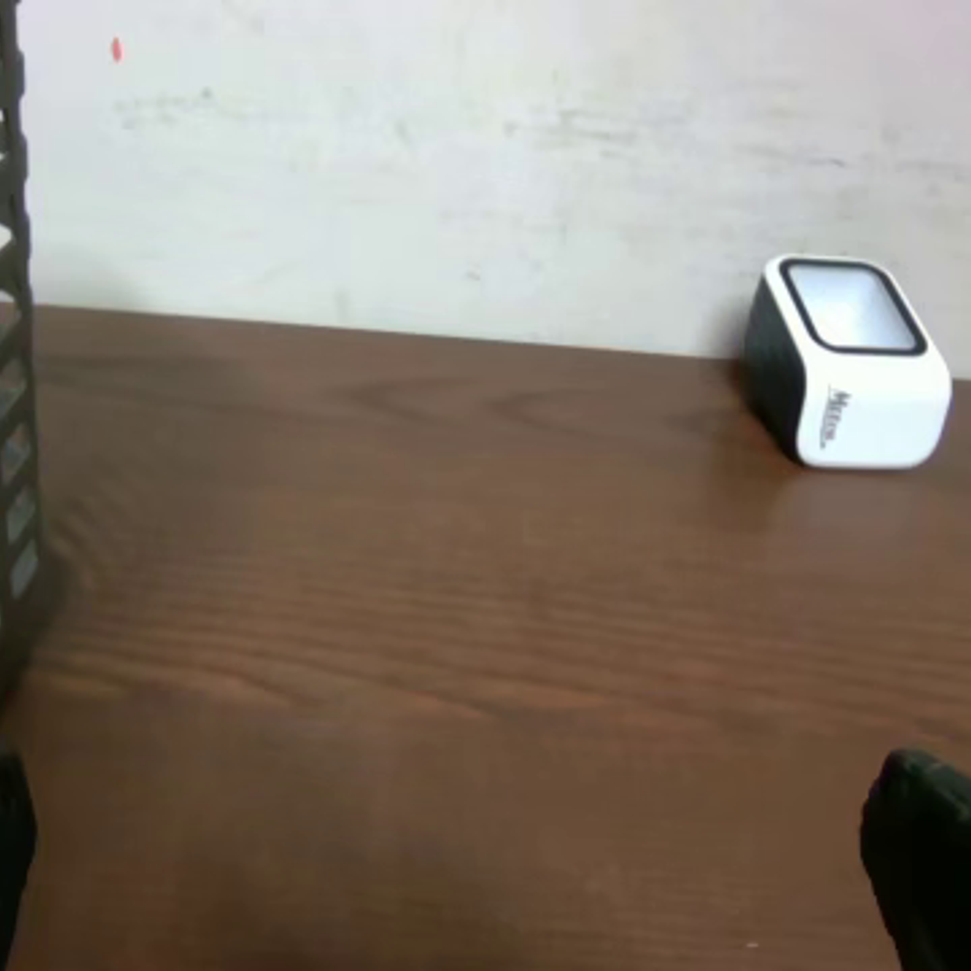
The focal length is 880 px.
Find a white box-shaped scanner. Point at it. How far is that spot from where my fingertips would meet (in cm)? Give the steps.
Where the fingertips would meet: at (435, 797), depth ≈ 9.5 cm
White box-shaped scanner: at (842, 354), depth ≈ 48.0 cm
Ahead = object depth - fingertip depth = 48.0 - 9.5 = 38.5 cm
Right of the fingertips ≈ 22.0 cm
Down from the fingertips ≈ -10.7 cm
Total distance = √(ahead² + right² + down²) = √(38.5² + 22.0² + (-10.7)²) = 45.6 cm
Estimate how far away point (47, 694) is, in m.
0.314
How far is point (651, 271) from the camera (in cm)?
59.6
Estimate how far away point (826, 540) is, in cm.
43.9
